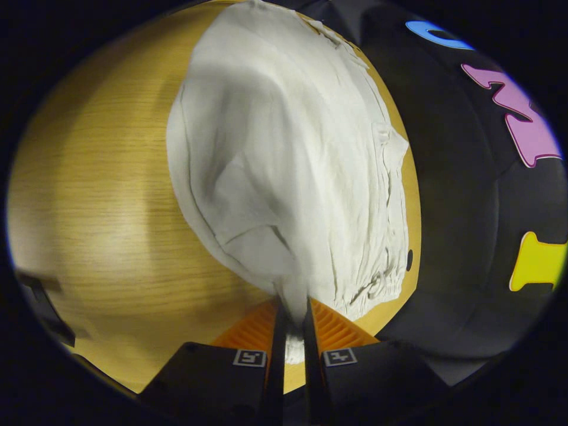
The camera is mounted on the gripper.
**Question:** Relative to the camera, is the spot at (361, 318) farther off than the spot at (415, 161)?
**Answer:** No.

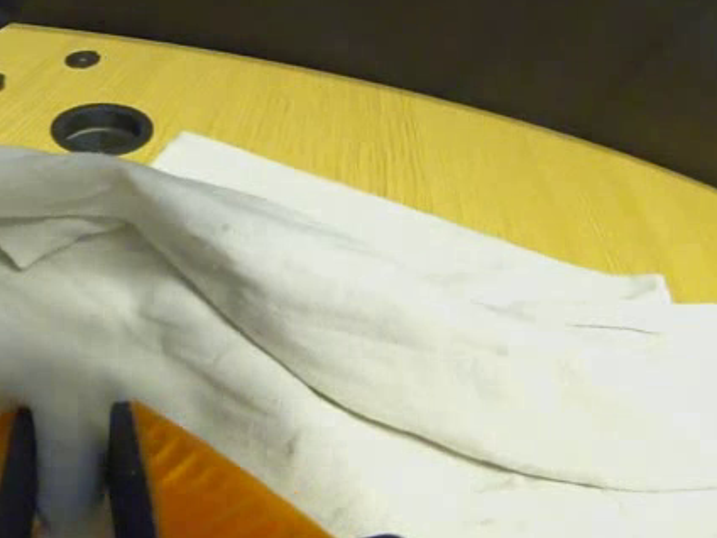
**Question:** Relative to the camera, is the spot at (379, 188) farther off than the trousers at (349, 330)?
**Answer:** Yes.

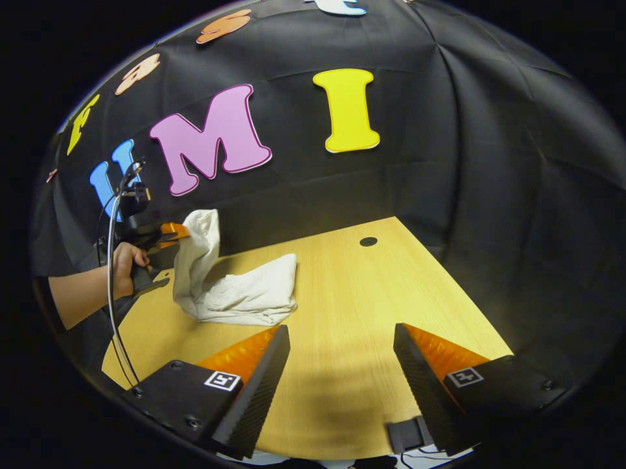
**Question:** Relative to the camera, is the spot at (342, 255) farther off than the spot at (331, 301)?
**Answer:** Yes.

